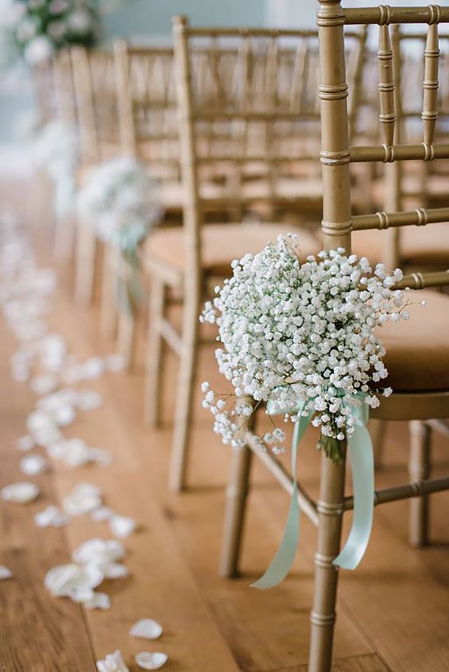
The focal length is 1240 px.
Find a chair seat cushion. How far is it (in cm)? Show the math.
Position in the image: (222, 245)
Endpoints: (145, 250), (315, 238)
Apparent span = sqrt((315 - 145)^2 + (250 - 238)^2) = 170 px
True span ≈ 31.3 cm
Distance = focal length * true span / apparent span = 1240 * 31.3 / 170 = 228.3 cm
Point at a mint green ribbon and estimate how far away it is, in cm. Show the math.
Position in the image: (359, 501)
Endpoints: (271, 587), (364, 395)
Apparent span = sqrt((364 - 271)^2 + (587 - 395)^2) = 213 px
True span ≈ 28.7 cm
Distance = focal length * true span / apparent span = 1240 * 28.7 / 213 = 167.1 cm
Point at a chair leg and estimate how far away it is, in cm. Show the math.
Position in the image: (185, 396)
Endpoints: (177, 491), (193, 295)
Apparent span = sqrt((193 - 177)^2 + (491 - 295)^2) = 197 px
True span ≈ 35.4 cm
Distance = focal length * true span / apparent span = 1240 * 35.4 / 197 = 222.8 cm
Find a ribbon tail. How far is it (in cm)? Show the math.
Position in the image: (291, 525)
Endpoints: (275, 585), (310, 413)
Apparent span = sqrt((310 - 275)^2 + (585 - 413)^2) = 176 px
True span ≈ 24.6 cm
Distance = focal length * true span / apparent span = 1240 * 24.6 / 176 = 173.3 cm
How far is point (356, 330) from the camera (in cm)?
151.1
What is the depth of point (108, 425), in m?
2.573
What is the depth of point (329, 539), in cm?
166.8
